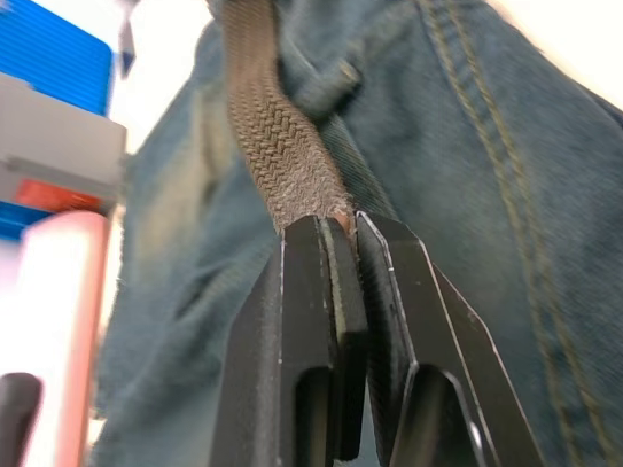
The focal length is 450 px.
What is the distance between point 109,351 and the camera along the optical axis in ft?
1.084

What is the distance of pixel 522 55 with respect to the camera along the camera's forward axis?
13.7 centimetres

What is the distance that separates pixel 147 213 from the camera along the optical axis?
0.336 meters

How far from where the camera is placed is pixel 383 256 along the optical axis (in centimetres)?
7.2

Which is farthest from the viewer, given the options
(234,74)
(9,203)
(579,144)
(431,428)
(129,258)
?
(9,203)

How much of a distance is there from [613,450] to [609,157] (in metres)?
0.070

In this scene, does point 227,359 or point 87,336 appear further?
point 87,336

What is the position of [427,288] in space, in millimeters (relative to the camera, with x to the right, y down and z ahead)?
(17, 8, 67)

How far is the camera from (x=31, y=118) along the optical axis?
44.2 centimetres

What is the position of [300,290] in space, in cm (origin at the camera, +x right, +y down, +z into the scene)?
(-0.2, 0.8, 6.6)

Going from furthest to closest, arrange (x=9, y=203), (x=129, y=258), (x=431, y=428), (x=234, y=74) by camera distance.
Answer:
(x=9, y=203) > (x=129, y=258) > (x=234, y=74) > (x=431, y=428)

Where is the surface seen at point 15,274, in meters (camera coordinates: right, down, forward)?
(-0.338, 0.047, 0.509)

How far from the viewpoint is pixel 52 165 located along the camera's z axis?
43.4 centimetres

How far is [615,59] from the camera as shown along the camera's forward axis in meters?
0.128

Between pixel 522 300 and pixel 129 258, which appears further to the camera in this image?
pixel 129 258

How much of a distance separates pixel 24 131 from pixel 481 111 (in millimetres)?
445

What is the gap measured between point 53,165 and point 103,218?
69 mm

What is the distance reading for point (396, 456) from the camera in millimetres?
66

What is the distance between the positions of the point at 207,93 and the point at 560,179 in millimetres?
237

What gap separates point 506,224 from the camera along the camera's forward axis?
12.9 centimetres

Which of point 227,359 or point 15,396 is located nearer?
point 227,359

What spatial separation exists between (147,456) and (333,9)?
25.2 cm

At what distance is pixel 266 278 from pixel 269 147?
0.274 feet
